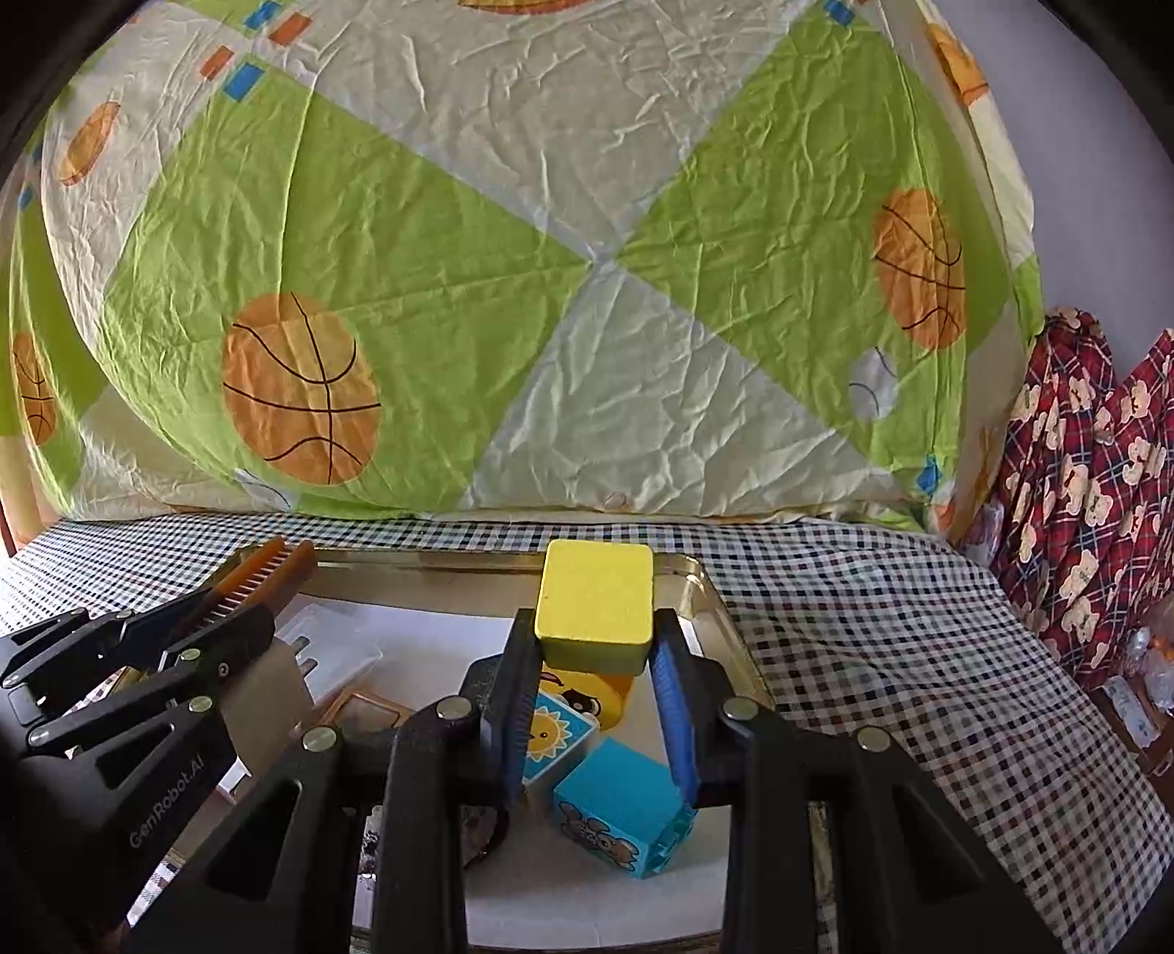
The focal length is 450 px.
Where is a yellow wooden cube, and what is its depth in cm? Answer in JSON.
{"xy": [593, 624], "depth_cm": 10.7}
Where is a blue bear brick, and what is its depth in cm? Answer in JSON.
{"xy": [621, 806], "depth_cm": 12.0}
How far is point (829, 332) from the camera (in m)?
0.315
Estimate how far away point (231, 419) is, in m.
0.286
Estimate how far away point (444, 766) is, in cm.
6.1
